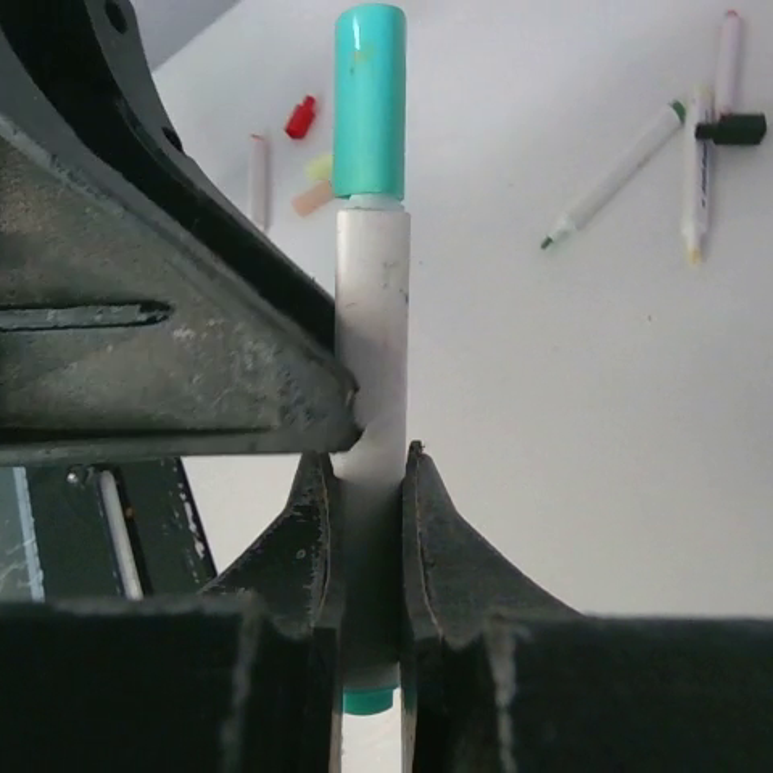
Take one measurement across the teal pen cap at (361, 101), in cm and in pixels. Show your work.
Physical size: about 1.1 cm
Edge pixels: (335, 101), (405, 102)
Size in the image = sqrt((405 - 335)^2 + (102 - 101)^2) = 70 px
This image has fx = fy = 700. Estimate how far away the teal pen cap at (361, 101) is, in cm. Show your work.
Depth = focal length * physical size / size in the image = 700 * 1.1 / 70 = 11.0 cm
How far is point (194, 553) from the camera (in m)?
0.413
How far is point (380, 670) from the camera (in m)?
0.106
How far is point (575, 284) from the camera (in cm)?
37.9
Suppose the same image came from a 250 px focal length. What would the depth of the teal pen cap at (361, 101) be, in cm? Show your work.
Depth = focal length * physical size / size in the image = 250 * 1.1 / 70 = 3.9 cm
